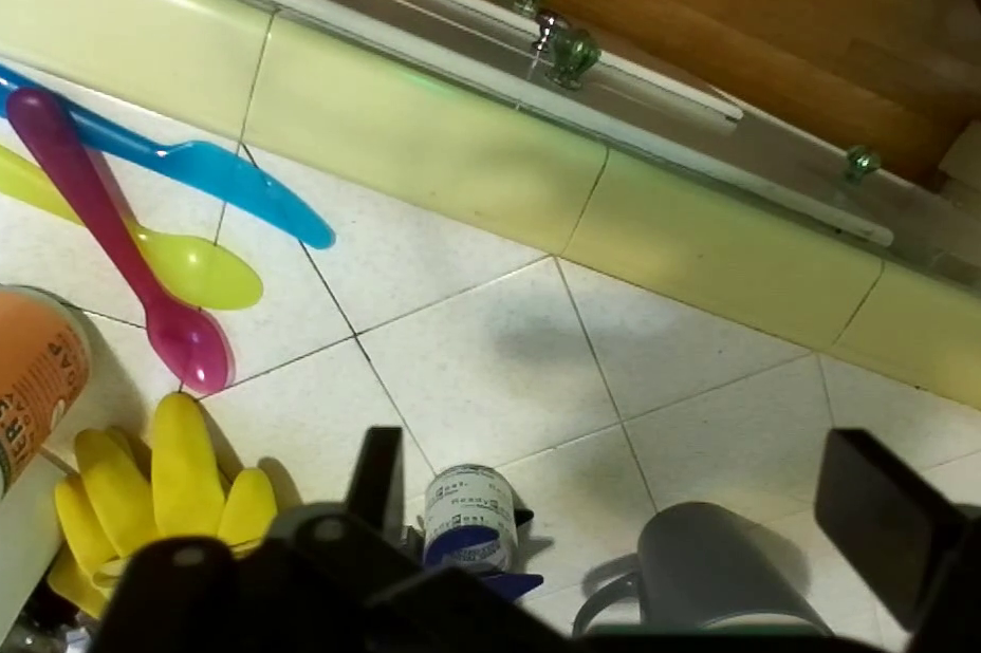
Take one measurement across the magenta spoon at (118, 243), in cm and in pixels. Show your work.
Actual size ≈ 15.7 cm
Edge pixels: (11, 94), (222, 388)
Apparent size = √((222 - 11)² + (388 - 94)²) = 362 px
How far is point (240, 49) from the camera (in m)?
0.317
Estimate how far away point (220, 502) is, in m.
0.407
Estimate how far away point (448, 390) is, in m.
0.416
